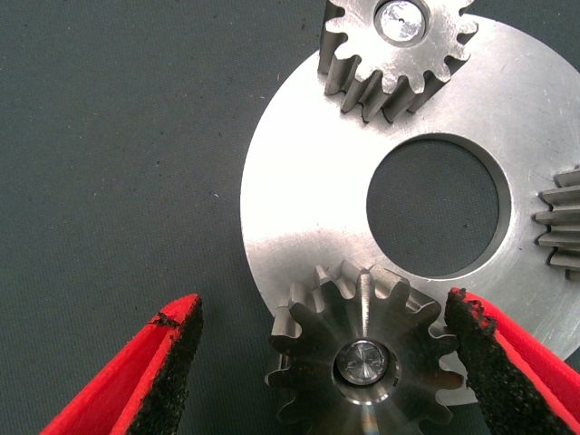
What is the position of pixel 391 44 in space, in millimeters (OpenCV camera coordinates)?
(27, -47, 98)

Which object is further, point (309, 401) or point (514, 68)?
point (514, 68)

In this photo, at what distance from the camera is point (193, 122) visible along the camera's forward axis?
0.13 meters

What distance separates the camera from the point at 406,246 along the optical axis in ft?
0.42

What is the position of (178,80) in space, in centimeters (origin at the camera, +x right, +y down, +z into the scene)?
(-4.4, -5.0, 13.2)

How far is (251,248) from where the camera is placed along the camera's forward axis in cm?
12.4

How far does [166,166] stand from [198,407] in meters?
0.09

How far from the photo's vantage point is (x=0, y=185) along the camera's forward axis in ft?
0.43

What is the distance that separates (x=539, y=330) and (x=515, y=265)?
2.5 centimetres

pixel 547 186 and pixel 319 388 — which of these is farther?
pixel 547 186

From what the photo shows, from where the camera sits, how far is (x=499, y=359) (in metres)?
0.07

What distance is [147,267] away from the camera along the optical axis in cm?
12.9

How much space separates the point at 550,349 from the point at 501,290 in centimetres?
2.8

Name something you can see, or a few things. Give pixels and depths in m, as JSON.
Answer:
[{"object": "round silver plate", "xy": [300, 208], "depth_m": 0.124}, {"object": "larger gear", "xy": [361, 348], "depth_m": 0.089}]

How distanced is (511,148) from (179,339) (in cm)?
12.6

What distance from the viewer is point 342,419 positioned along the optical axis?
0.09 m

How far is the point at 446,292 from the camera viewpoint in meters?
0.12
